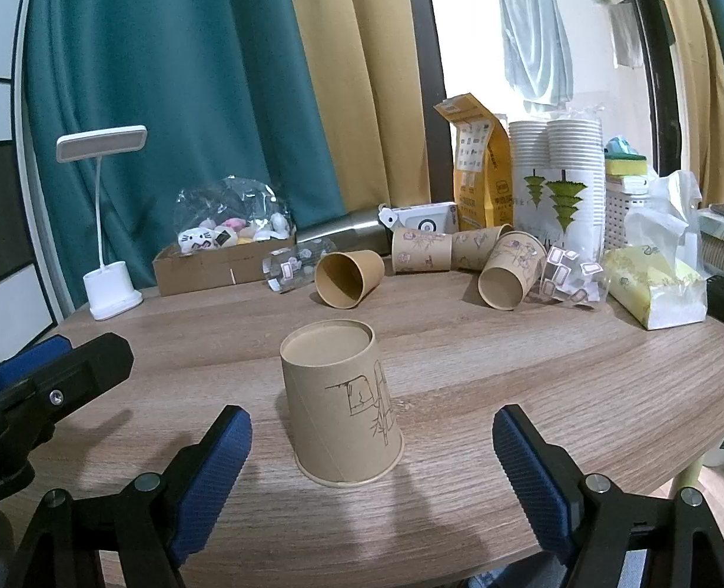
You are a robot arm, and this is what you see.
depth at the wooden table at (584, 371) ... 0.257 metres
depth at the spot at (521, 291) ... 0.359 metres
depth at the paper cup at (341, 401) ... 0.180 metres
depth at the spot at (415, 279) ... 0.507 metres
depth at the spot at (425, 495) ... 0.181 metres
